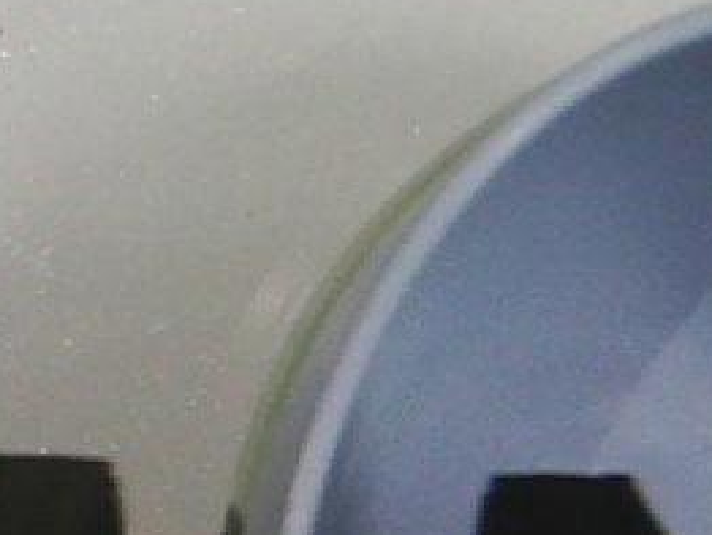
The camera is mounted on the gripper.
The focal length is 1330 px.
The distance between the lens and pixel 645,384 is 19 cm.
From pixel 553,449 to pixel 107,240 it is 7 cm.
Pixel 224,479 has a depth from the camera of 20 cm.
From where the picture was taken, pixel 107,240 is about 20 cm away.
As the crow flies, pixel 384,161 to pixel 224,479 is 5 cm.
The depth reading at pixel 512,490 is 11 cm.
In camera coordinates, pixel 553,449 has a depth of 18 cm.
